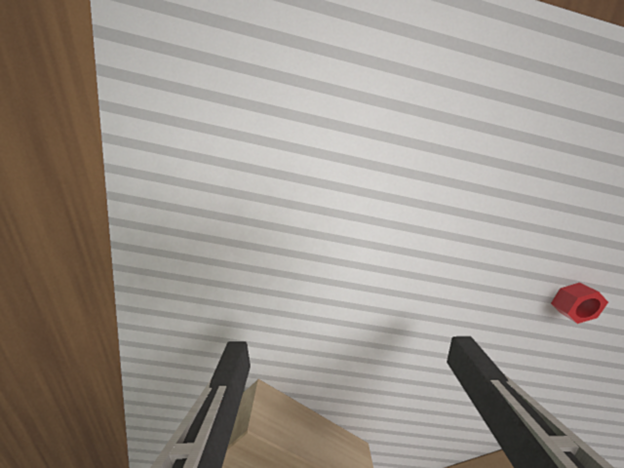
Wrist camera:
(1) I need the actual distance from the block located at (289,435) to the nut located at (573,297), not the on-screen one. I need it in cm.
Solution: Approximately 12.2 cm.
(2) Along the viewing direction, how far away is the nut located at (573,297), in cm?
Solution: Approximately 8.7 cm.
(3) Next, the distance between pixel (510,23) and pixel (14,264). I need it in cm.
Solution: Approximately 17.9 cm.
